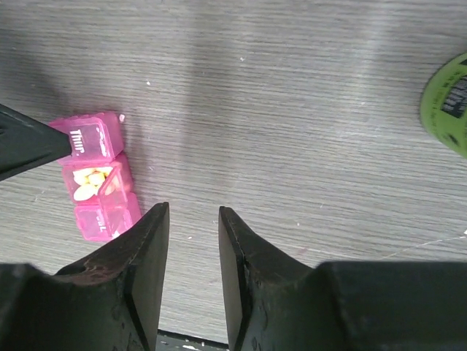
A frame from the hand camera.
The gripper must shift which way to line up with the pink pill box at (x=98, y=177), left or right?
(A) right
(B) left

B

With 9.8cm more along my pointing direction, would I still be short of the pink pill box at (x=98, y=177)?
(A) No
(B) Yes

A

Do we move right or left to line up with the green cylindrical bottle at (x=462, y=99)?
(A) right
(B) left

A

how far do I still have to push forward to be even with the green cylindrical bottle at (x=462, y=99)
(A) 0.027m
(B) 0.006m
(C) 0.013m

A

